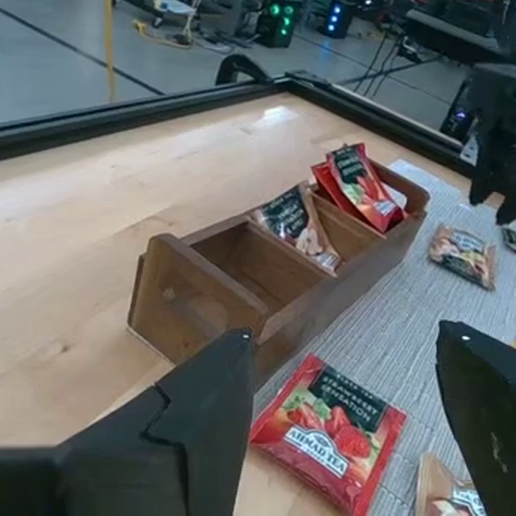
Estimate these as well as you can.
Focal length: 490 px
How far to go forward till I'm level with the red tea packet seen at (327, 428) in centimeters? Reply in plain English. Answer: The red tea packet seen at (327, 428) lies ahead of the gripper tips, along the gripper axis, by 10.8 centimeters.
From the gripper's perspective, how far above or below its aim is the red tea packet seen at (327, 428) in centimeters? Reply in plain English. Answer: For the arm to point straight at the red tea packet seen at (327, 428), its up/down shift in the gripper's own frame is 11.6 centimeters down.
